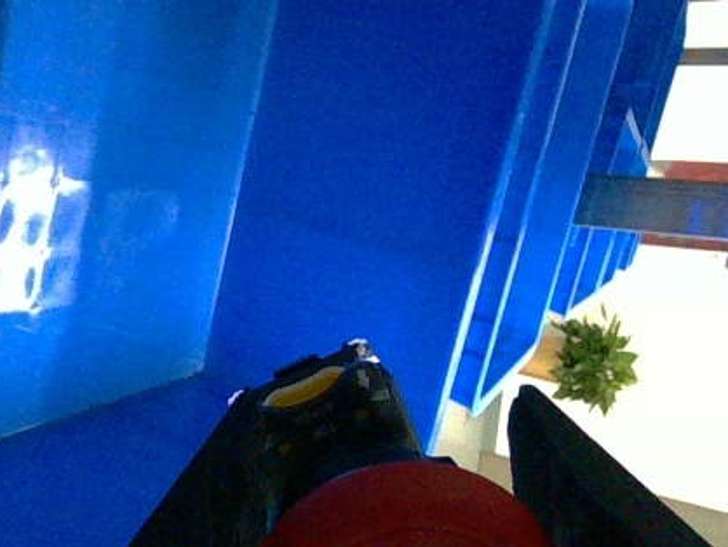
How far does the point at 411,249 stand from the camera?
0.409 meters

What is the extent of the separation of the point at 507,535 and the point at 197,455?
0.035 metres

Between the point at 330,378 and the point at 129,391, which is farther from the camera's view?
the point at 129,391

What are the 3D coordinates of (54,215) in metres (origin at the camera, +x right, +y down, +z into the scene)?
(-0.143, -0.027, 0.310)

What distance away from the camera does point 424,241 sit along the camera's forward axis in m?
0.407

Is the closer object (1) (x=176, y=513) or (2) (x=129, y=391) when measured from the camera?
(1) (x=176, y=513)

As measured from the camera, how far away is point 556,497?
7.9 cm

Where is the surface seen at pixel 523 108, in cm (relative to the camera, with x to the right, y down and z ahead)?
(8.7, -9.1, 39.1)

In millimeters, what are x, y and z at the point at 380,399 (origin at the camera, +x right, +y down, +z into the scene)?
(2, 18, 100)

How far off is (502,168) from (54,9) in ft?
0.789

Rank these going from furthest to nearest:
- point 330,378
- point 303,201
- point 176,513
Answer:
point 303,201 > point 330,378 > point 176,513

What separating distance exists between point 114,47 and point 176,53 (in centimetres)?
4.8

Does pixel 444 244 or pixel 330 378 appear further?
pixel 444 244

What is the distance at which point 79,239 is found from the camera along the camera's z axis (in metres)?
0.327

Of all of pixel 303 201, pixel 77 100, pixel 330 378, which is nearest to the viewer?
pixel 330 378

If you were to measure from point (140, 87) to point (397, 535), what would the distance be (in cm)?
31.7

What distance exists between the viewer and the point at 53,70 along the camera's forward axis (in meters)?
0.291

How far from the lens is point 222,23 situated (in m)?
0.392

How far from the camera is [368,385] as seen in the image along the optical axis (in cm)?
10.1

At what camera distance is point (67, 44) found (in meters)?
0.295

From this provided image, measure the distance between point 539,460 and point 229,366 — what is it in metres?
0.385

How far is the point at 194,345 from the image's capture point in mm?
435
